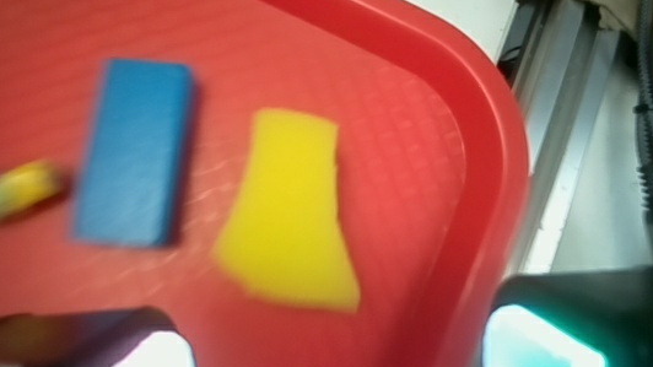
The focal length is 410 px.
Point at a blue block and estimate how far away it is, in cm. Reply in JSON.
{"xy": [133, 154], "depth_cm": 12.8}
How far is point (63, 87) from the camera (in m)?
0.141
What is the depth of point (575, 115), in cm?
15.6
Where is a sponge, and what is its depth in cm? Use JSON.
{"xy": [287, 209], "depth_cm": 12.1}
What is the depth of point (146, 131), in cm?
13.0
